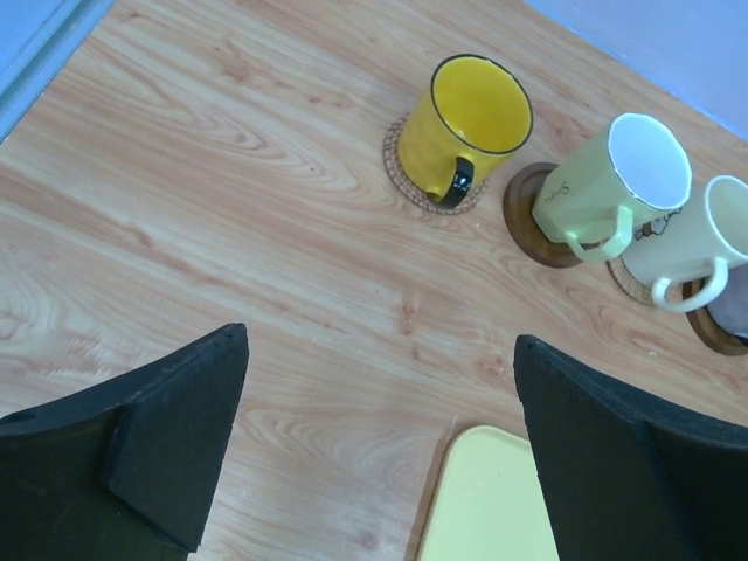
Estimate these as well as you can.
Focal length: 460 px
Question: Work out how far left or right the tan coaster at 399,178 is from the claw. (in cm)
Answer: right: 1.1 cm

Question: Determine whether the round brown wood-grained coaster at 523,189 is positioned to the right of the gripper in the frame.
Answer: yes

Question: is the yellow cup at 471,119 more right than the gripper fingers
Answer: yes

Question: Tell me whether the cream-green cup at 627,178 is left or right of the end effector.
Answer: right

Question: Would the hand remain short of the round brown wood-grained coaster at 523,189 following a 12 cm forward move along its axis?
Answer: yes

